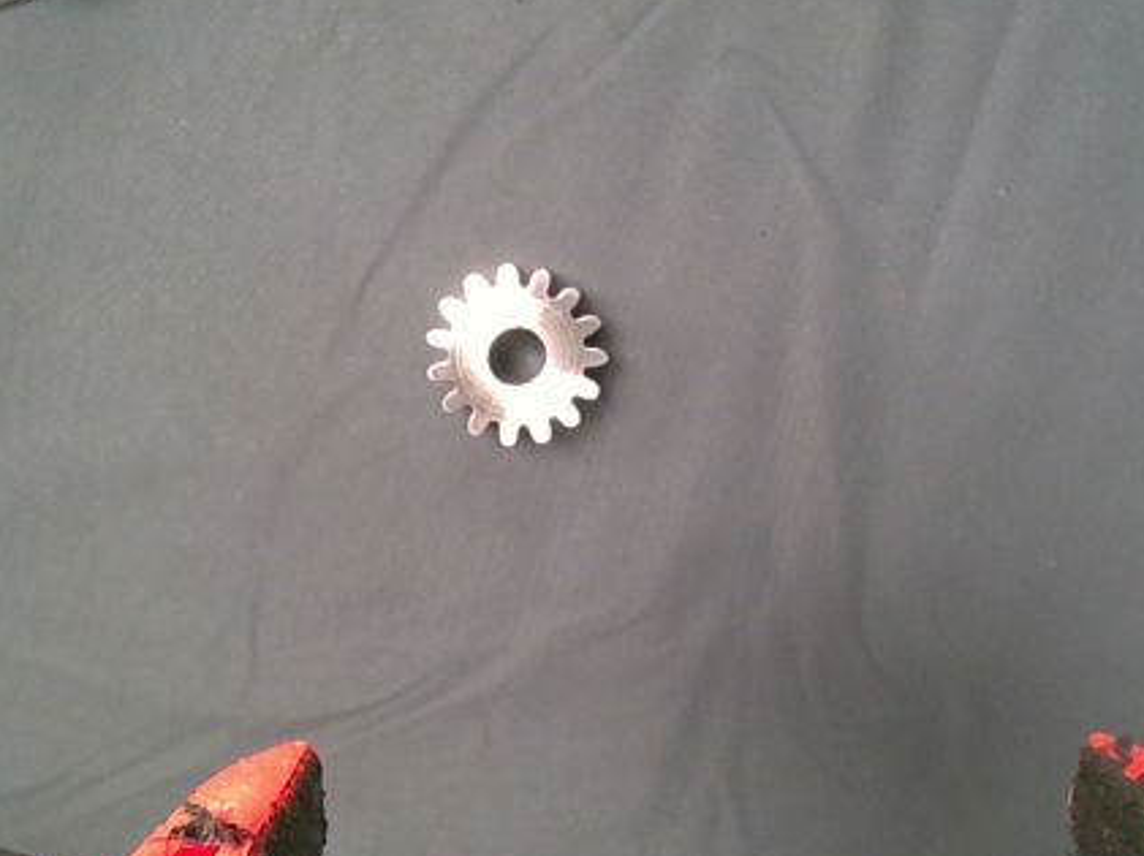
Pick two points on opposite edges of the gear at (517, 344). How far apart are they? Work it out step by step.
True size ≈ 4.7 cm
Endpoints: (517, 270), (517, 438)
Apparent size = 438 - 270 = 168 px
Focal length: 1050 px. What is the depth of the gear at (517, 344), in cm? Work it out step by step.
Depth = focal length × true size / apparent size = 1050 × 4.7 / 168 = 29.4 cm
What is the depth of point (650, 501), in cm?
33.0
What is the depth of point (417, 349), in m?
0.32
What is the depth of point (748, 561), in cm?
33.5
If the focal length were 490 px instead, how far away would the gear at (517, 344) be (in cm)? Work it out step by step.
Depth = focal length × true size / apparent size = 490 × 4.7 / 168 = 13.7 cm
